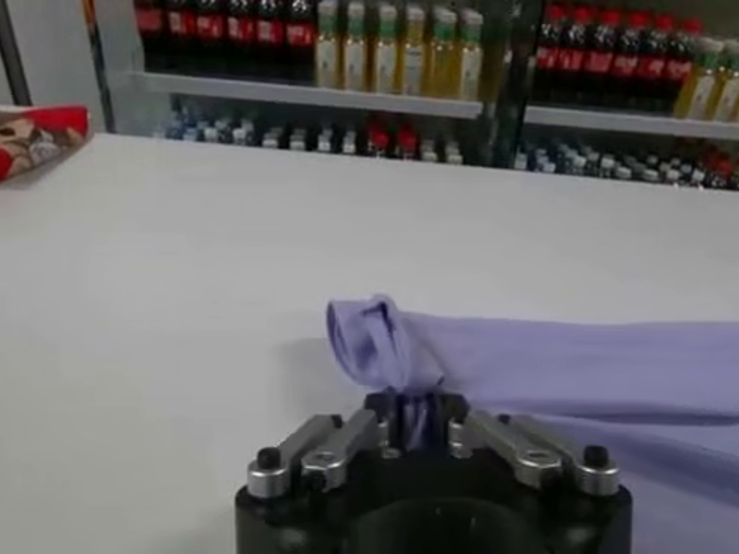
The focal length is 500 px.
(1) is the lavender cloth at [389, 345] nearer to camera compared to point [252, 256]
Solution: yes
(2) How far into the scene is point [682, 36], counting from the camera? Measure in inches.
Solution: It's roughly 48.9 in from the lens.
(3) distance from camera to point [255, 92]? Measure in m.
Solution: Somewhere near 1.270 m.
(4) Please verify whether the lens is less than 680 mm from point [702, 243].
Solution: yes
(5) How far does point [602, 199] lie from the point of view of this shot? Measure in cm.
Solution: The camera is 50.7 cm from point [602, 199].
